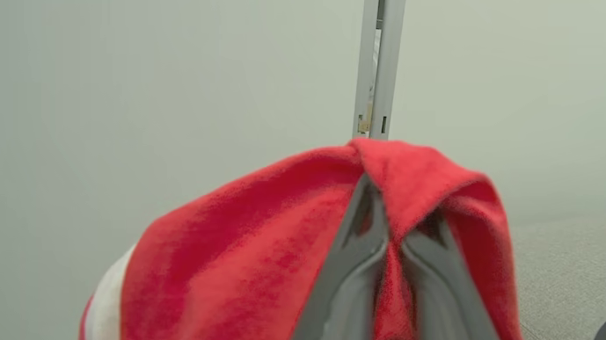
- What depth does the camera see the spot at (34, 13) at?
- 66.2 centimeters
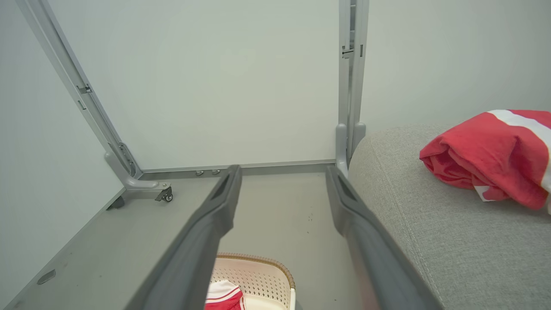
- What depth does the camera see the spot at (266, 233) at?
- 75.5 centimeters
